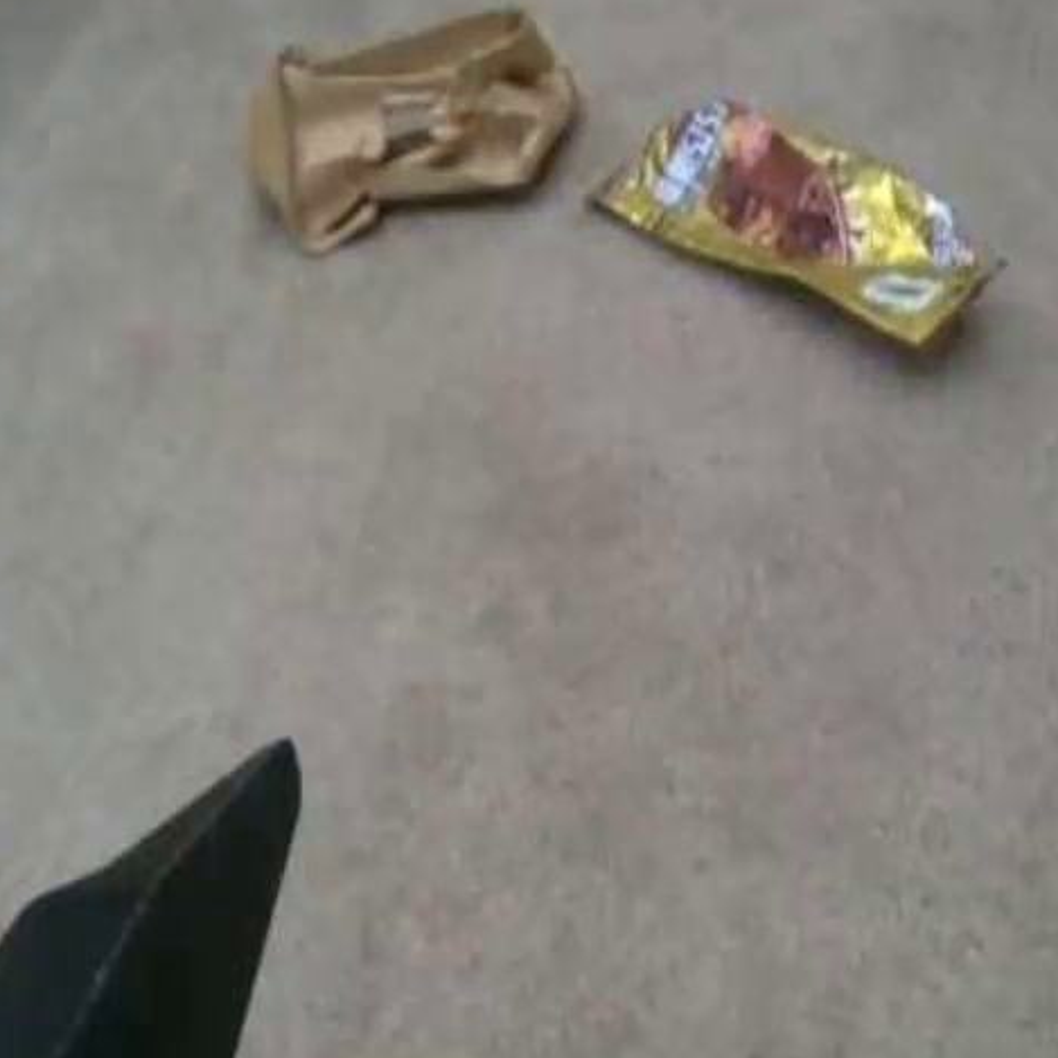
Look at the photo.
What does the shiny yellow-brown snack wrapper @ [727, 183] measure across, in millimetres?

62 mm.

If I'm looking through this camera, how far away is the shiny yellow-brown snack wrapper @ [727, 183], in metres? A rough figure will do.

0.51 m.

